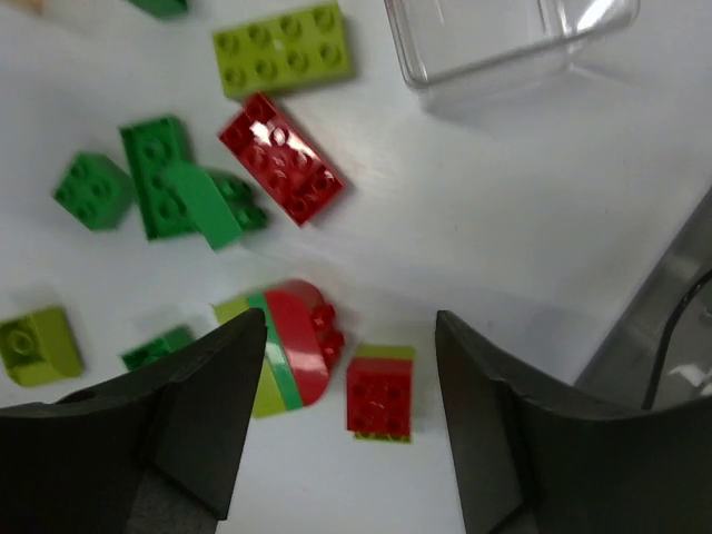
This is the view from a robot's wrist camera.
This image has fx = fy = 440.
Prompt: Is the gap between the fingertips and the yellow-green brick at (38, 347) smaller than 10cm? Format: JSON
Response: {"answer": false}

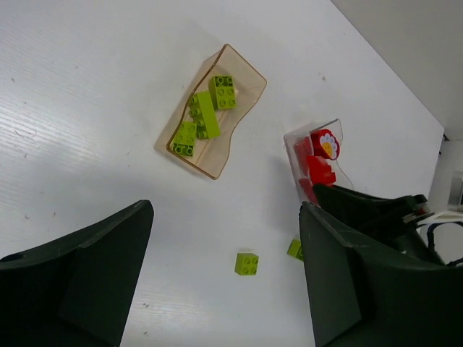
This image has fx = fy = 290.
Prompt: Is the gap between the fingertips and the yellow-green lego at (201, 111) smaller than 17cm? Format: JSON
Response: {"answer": false}

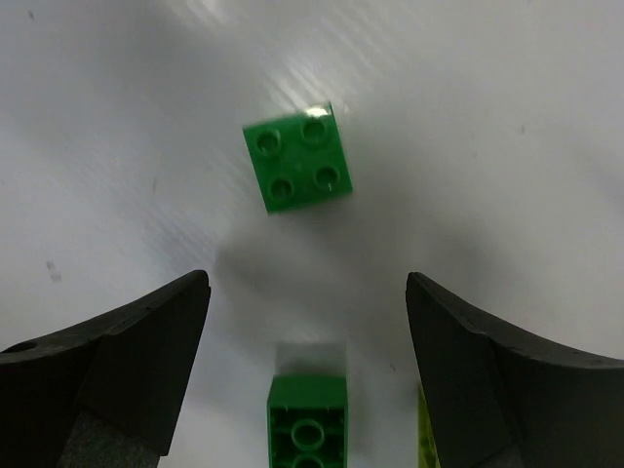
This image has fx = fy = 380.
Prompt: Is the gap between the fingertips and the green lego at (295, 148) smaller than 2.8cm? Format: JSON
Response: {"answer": false}

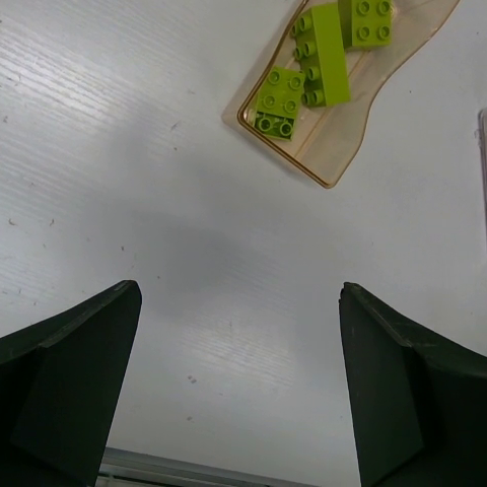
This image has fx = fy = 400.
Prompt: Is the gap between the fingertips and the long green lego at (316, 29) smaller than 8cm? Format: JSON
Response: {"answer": false}

